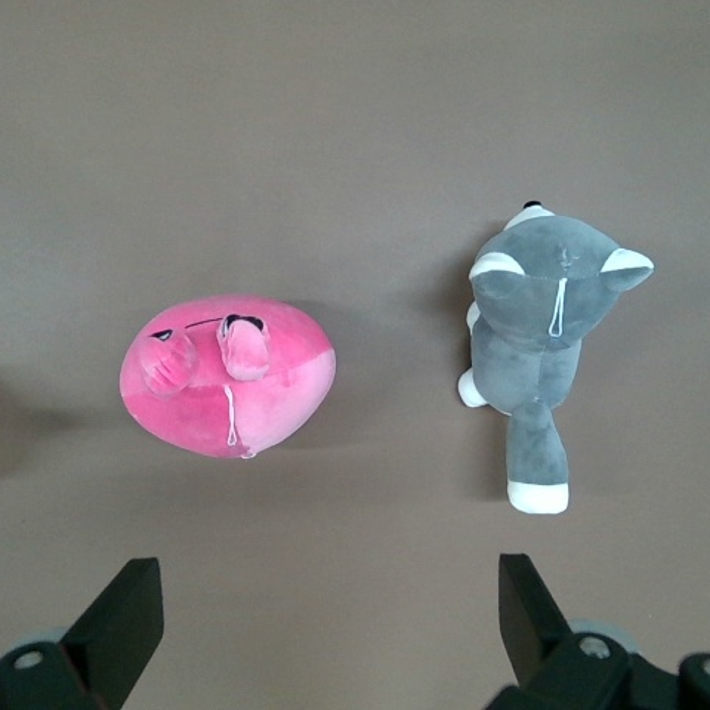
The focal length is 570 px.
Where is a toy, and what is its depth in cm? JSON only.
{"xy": [225, 373], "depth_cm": 44.1}
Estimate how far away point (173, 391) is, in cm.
41.3
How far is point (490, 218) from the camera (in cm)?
58.7
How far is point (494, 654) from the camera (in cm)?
62.4
